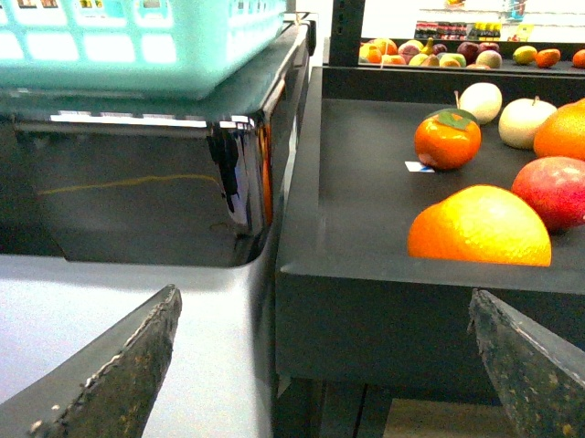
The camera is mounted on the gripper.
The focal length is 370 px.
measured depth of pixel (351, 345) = 19 cm.
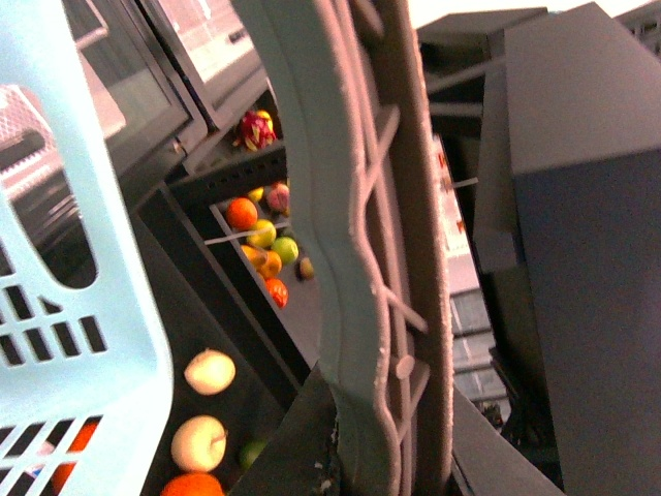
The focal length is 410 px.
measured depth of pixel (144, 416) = 22 cm.
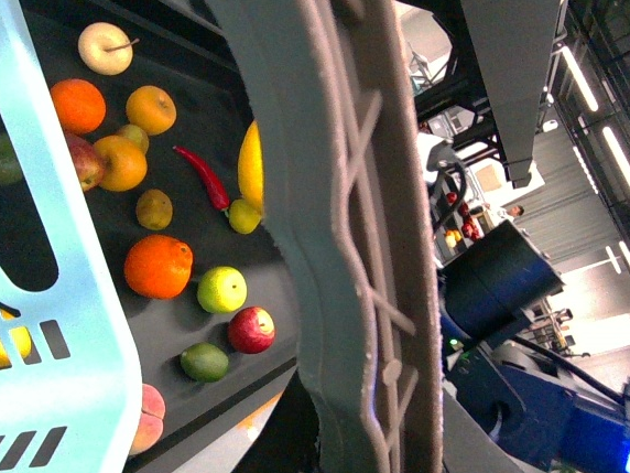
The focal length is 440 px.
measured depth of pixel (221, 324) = 77 cm.
